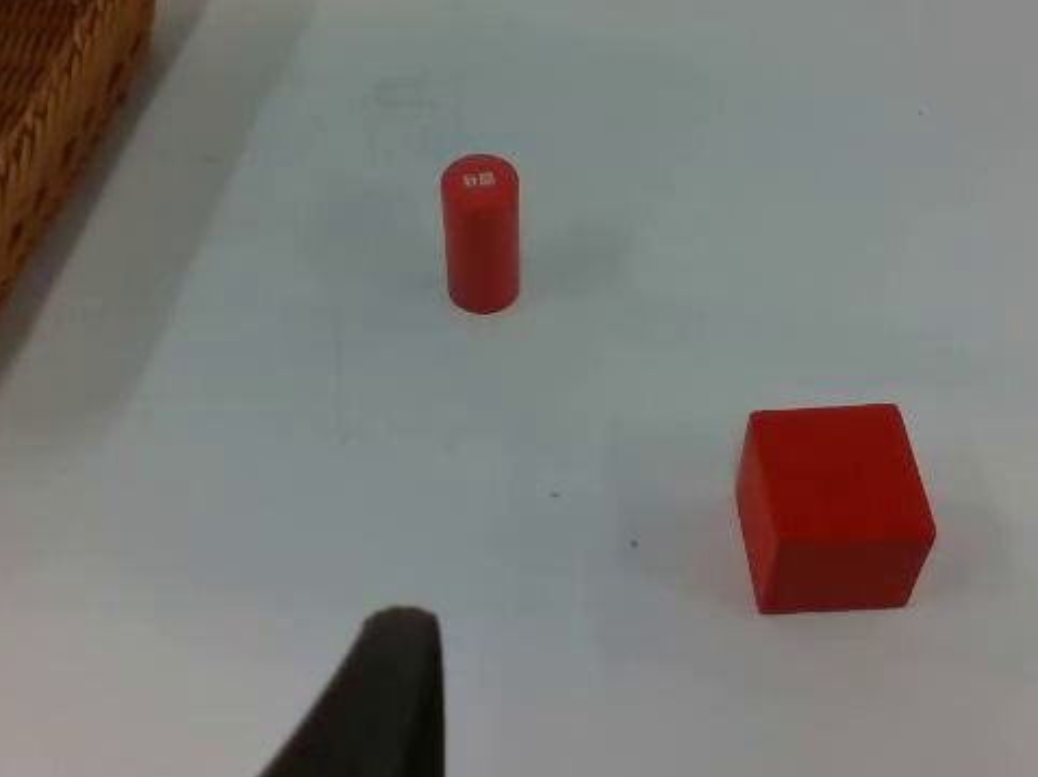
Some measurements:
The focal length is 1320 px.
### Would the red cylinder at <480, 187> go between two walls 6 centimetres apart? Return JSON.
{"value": true}

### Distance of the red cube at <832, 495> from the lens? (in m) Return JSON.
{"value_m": 0.394}

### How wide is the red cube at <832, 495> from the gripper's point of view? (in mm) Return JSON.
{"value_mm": 62}

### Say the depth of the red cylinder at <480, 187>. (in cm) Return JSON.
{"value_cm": 46.9}

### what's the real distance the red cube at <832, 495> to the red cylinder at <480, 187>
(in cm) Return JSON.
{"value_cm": 16.4}

